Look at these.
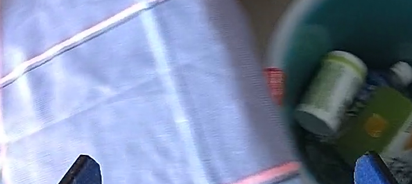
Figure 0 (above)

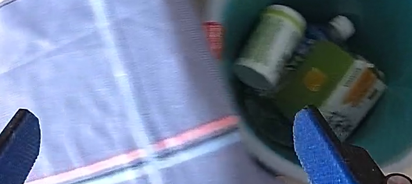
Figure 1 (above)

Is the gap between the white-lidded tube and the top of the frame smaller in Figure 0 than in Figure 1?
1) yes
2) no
2

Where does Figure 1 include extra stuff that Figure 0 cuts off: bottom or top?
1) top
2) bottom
2

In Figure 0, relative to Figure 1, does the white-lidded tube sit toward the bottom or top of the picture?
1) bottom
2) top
1

